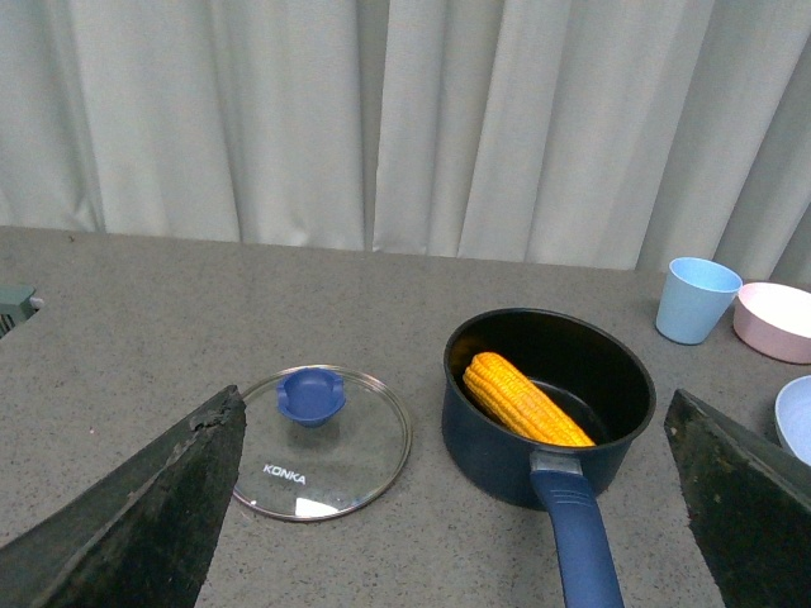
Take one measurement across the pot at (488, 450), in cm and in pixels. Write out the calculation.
Real span ≈ 13.5 cm
Edges: (445, 440), (618, 468)
Span in pixels = sqrt((618 - 445)^2 + (468 - 440)^2) = 175 px
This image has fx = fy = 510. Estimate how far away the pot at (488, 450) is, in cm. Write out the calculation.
Depth = focal length * real span / span in pixels = 510 * 13.5 / 175 = 39.3 cm
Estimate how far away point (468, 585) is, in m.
0.342
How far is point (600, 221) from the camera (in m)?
0.699
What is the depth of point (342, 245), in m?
0.737
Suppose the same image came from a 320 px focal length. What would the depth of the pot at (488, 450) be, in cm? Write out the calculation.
Depth = focal length * real span / span in pixels = 320 * 13.5 / 175 = 24.7 cm
